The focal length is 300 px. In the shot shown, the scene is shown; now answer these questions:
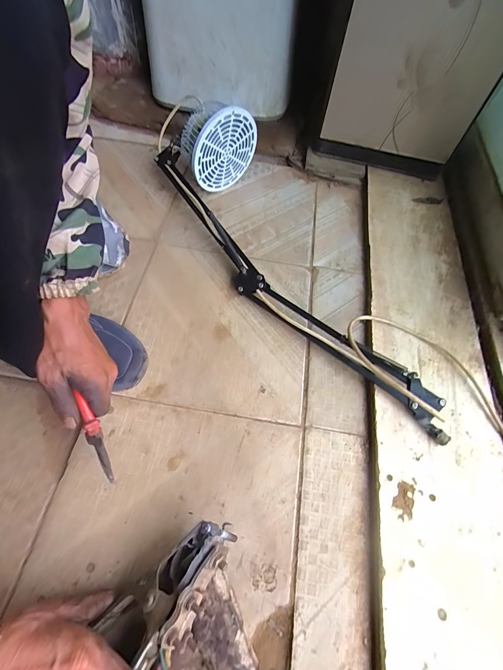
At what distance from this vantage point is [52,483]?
14.76 inches

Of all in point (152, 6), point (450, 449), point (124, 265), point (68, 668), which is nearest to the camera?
point (68, 668)

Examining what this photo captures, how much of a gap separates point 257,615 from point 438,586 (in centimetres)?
20.9

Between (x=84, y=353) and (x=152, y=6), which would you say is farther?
(x=152, y=6)

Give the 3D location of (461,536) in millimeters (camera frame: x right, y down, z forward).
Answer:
(255, 246, 369)

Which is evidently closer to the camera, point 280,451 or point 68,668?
point 68,668

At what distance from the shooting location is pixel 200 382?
1.474 feet

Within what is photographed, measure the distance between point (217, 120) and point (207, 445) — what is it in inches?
20.27

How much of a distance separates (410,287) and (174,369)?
16.74 inches

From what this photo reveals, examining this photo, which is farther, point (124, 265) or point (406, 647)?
point (124, 265)

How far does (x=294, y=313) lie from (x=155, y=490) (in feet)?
1.06

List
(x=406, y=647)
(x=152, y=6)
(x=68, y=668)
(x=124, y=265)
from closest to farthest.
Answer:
(x=68, y=668) → (x=406, y=647) → (x=124, y=265) → (x=152, y=6)

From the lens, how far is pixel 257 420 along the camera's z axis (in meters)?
0.43

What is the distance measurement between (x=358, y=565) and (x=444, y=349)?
33.4cm

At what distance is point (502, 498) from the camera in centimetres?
39.2

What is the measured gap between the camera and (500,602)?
0.34 m

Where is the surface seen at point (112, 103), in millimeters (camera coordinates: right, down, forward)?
(-345, -574, 751)

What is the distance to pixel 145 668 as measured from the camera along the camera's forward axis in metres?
0.27

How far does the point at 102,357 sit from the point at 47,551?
0.23 metres

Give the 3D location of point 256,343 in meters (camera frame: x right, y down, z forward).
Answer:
(0.008, 0.014, 0.485)

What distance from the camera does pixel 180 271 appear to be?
1.795ft

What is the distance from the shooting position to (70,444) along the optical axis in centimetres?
40.3

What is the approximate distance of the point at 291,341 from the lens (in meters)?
0.49
